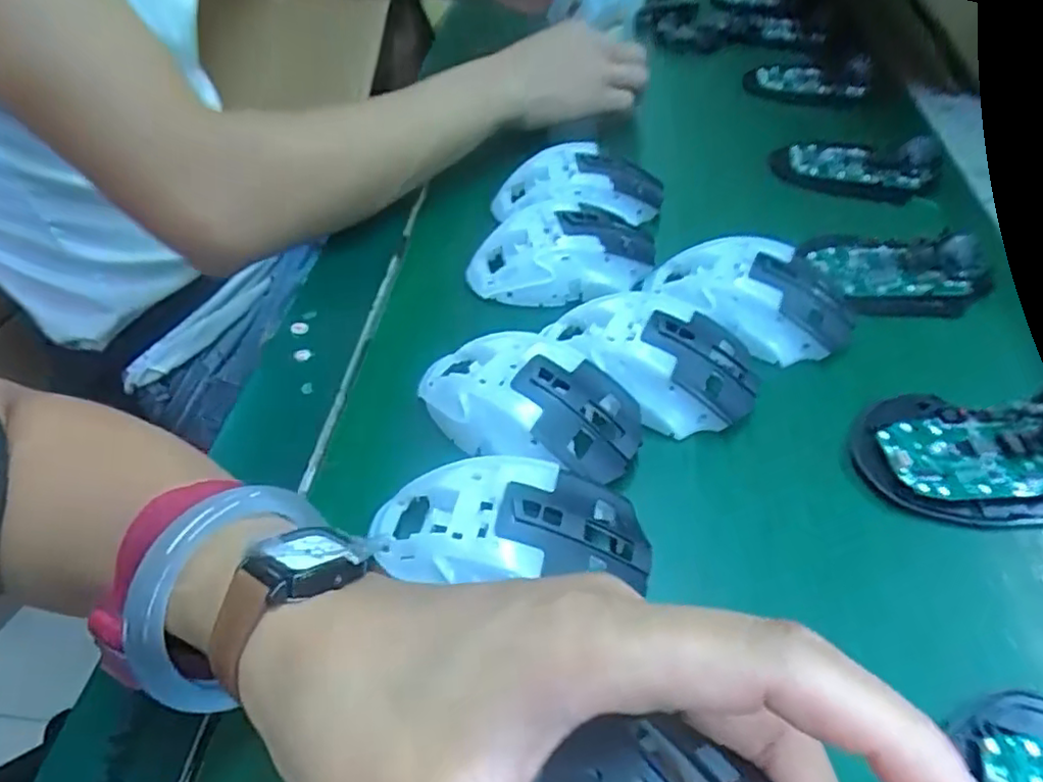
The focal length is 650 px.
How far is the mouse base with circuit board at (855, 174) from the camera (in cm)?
48.4
